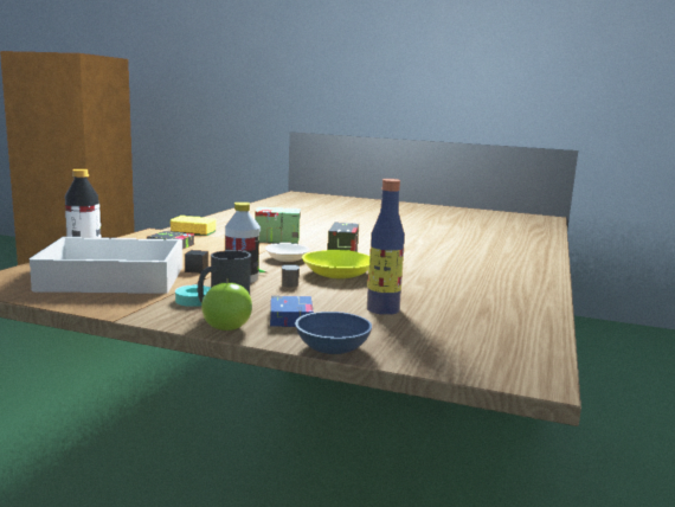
(1) Estimate the real-world distance between the box seen at x=289, y=309 and the bowl seen at x=287, y=250. I need it in centimetres. A rough figure will do. Say it as you would aloud.
Solution: Forty-seven centimetres.
(2) Determine whether the box seen at x=289, y=309 is positioned farther from the camera than point x=344, y=226. (yes/no)
Solution: No.
(3) Check which of point x=347, y=430 and the cube seen at x=195, y=261 is farther from the camera.
Solution: Point x=347, y=430.
(4) Tell me the distance between the camera and the bowl seen at x=287, y=250. I need it in centimetres. A rough figure will do. Say it as you would aloud.
Solution: One hundred forty-six centimetres.
(5) Checking: how far is point x=385, y=216 from my camera right now, in centimetres? A rough figure will do. Say it as you would aloud.
Solution: One hundred six centimetres.
